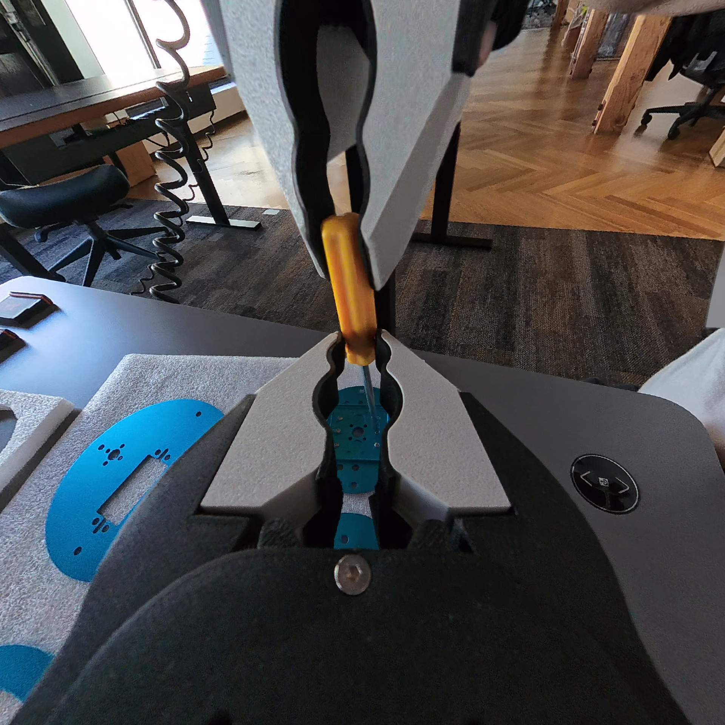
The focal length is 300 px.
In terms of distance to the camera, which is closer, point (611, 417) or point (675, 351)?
point (611, 417)

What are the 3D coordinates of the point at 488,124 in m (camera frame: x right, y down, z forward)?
(1.238, -2.337, 2.990)

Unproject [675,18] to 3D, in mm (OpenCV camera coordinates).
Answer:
(2165, -2379, 2105)

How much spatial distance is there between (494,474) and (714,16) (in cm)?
374.7

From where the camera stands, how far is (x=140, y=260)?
1844mm

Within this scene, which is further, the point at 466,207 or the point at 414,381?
the point at 466,207

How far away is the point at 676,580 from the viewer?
0.15 meters

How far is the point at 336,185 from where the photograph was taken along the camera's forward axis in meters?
2.36

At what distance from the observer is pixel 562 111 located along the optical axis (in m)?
3.05

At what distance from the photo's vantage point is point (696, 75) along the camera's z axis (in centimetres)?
218.0

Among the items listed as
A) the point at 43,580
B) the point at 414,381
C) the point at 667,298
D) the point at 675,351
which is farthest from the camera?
the point at 667,298

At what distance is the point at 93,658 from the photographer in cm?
4.5

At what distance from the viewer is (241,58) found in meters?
0.09

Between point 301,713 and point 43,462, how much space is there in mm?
295

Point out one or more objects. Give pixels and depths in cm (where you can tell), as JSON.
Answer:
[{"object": "coiled cable", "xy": [181, 174]}, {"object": "larger blue oval plate", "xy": [118, 482], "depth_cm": 20.6}, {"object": "black stool", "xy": [67, 200], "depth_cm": 134.6}, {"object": "dark table", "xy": [549, 423], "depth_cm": 20.9}, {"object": "yellow handle", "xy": [350, 310], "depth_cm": 12.2}, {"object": "white foam mat", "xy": [176, 376], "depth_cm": 26.6}]

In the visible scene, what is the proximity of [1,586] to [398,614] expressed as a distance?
0.26m

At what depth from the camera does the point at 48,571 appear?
177 millimetres

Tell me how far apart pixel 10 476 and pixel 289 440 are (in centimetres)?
27.9
